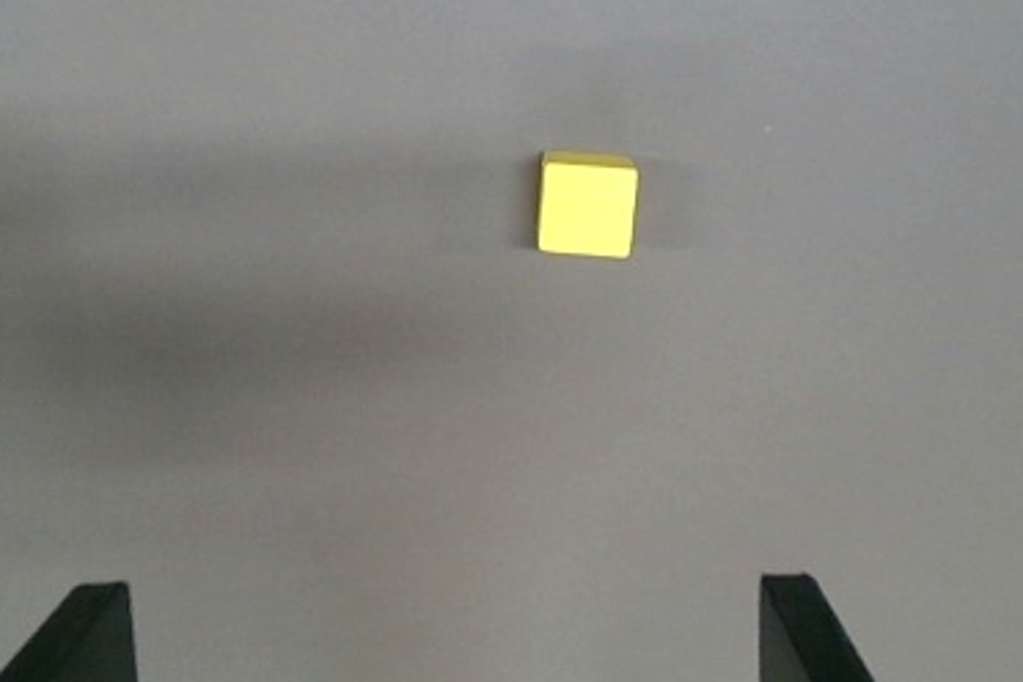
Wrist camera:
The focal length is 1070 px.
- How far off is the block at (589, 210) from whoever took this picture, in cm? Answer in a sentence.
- Measured from the camera, the block at (589, 210) is 57.0 cm away.
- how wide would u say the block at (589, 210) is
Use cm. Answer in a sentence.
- The physical width of the block at (589, 210) comes out to 5.3 cm.
